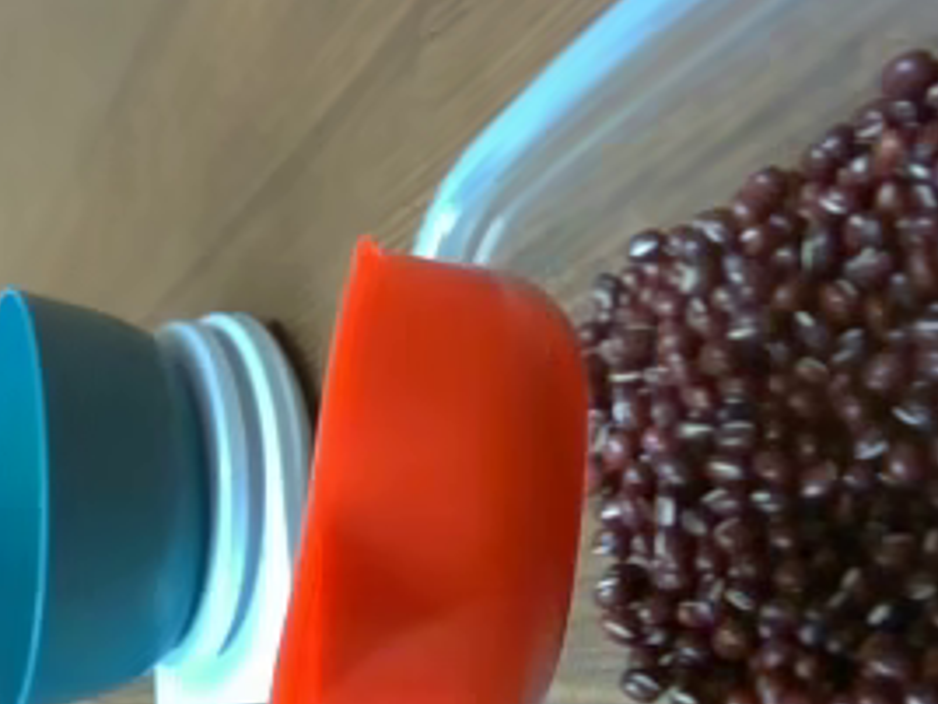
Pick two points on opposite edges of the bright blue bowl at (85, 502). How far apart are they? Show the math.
Physical size ≈ 14.1 cm
Edges: (87, 309), (87, 698)
Apparent size = 698 - 309 = 389 px
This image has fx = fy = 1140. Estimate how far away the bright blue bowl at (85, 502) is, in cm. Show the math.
Depth = focal length · physical size / apparent size = 1140 · 14.1 / 389 = 41.3 cm
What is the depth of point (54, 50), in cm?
67.0
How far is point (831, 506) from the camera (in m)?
0.18
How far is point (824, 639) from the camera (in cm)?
17.9
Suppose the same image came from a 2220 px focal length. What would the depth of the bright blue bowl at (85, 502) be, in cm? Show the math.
Depth = focal length · physical size / apparent size = 2220 · 14.1 / 389 = 80.5 cm
